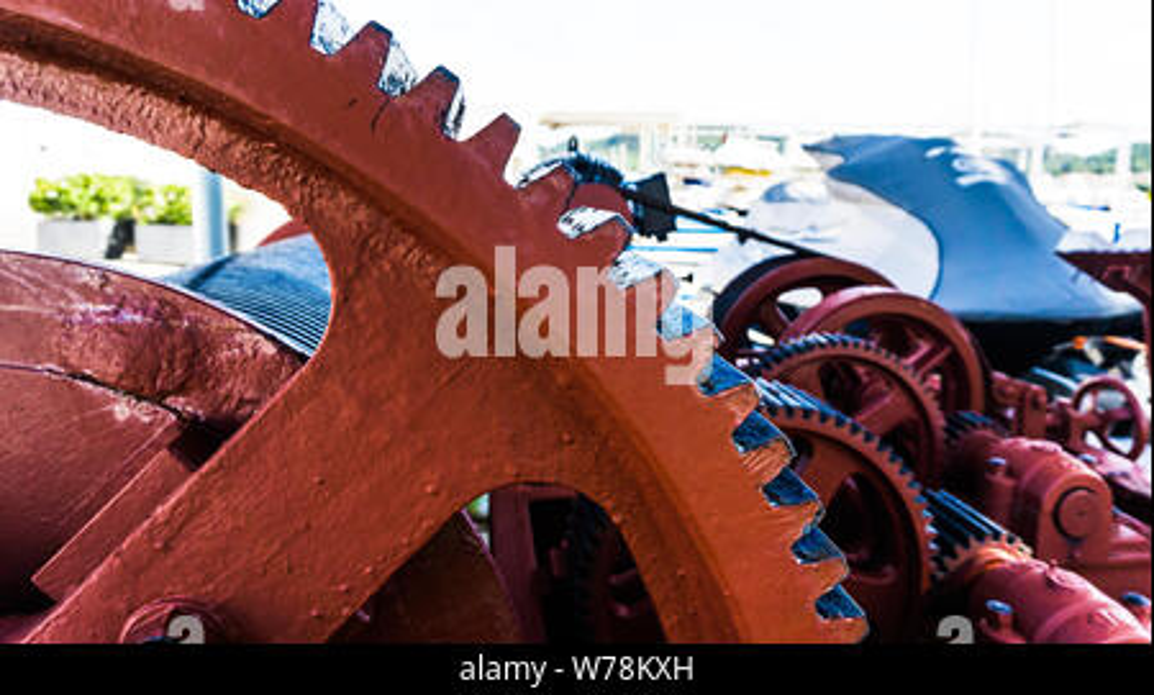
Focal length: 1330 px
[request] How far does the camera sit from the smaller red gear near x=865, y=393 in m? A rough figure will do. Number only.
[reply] 2.6
